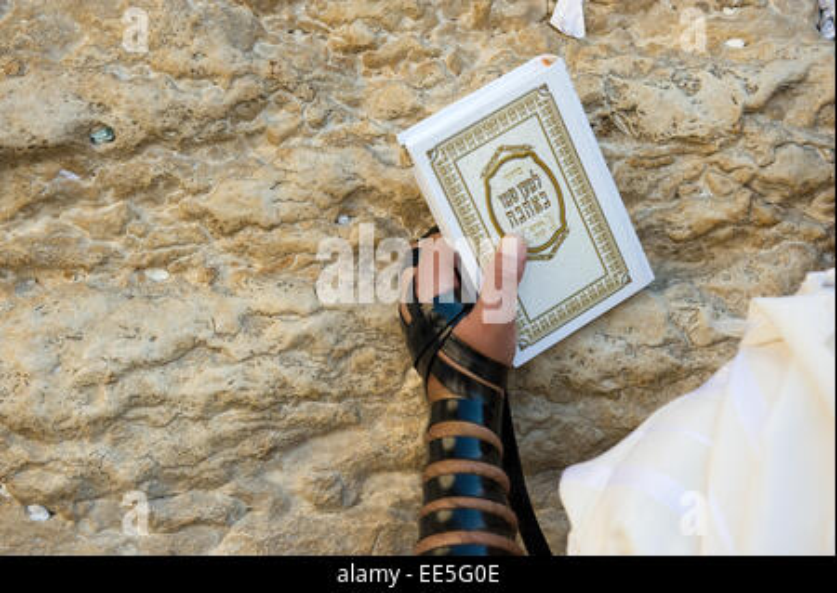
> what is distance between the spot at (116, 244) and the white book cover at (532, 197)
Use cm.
Roughly 29.8 cm.
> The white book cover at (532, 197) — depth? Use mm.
Roughly 899 mm.
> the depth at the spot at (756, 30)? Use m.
Roughly 0.948 m.
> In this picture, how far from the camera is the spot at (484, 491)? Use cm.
Roughly 86.9 cm.
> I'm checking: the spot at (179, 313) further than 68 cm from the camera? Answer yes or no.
Yes.
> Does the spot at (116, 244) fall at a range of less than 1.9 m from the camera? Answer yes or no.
Yes.
